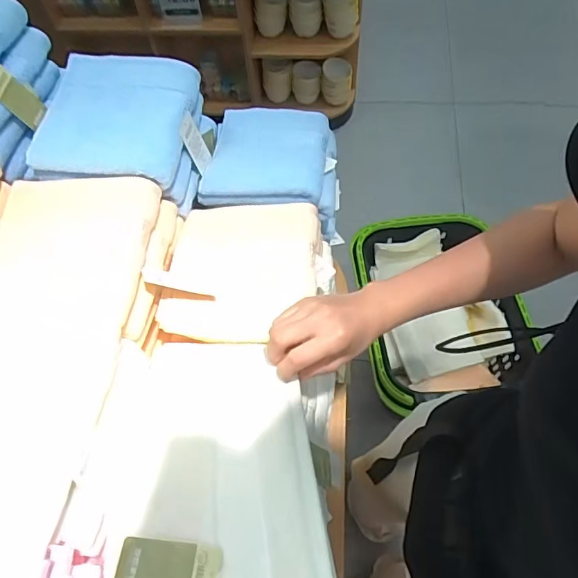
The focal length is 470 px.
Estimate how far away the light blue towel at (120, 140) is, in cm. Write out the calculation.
Endpoints: (31, 140), (198, 181)
Actual size ≈ 21.8 cm
Size in the image = √((198 - 31)² + (181 - 140)²) = 172 px
Distance = focal length · actual size / size in the image = 470 · 21.8 / 172 = 59.6 cm
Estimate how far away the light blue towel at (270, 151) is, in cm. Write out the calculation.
Endpoints: (203, 174), (324, 174)
Actual size ≈ 16.6 cm
Size in the image = 324 - 203 = 121 px
Distance = focal length · actual size / size in the image = 470 · 16.6 / 121 = 64.5 cm
